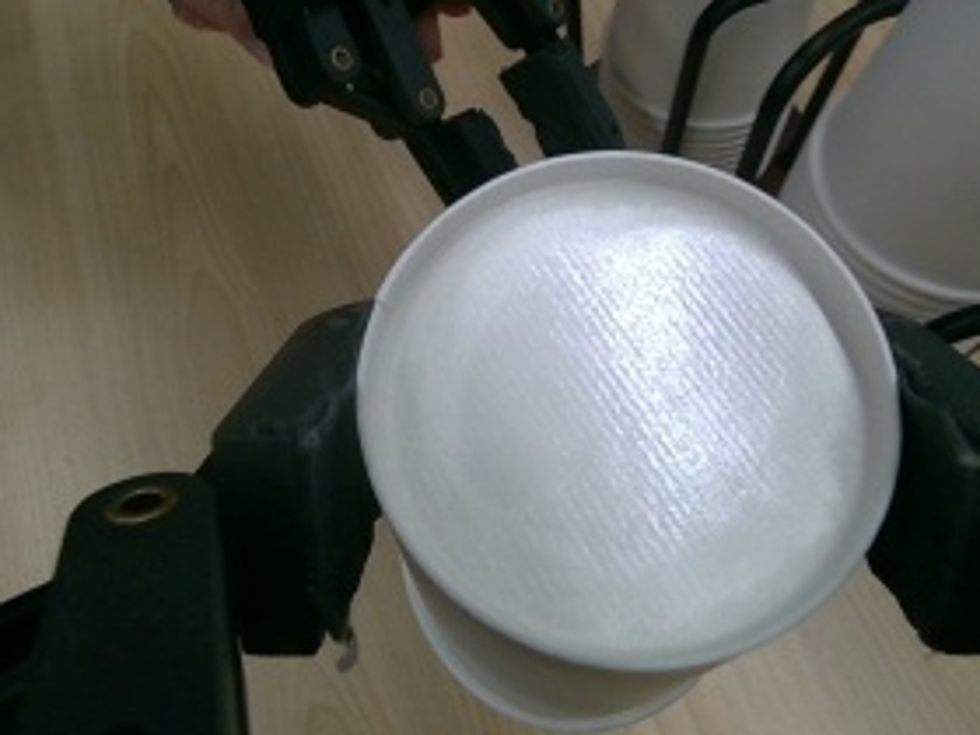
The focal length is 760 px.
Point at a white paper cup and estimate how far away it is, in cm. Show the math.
Position in the image: (628, 400)
Endpoints: (501, 178), (737, 651)
Span in the image = sqrt((737 - 501)**2 + (651 - 178)**2) = 529 px
True span ~ 5.8 cm
Depth = focal length * true span / span in the image = 760 * 5.8 / 529 = 8.3 cm
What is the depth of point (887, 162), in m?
0.175
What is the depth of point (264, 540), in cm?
7.1
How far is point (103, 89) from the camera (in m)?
0.354
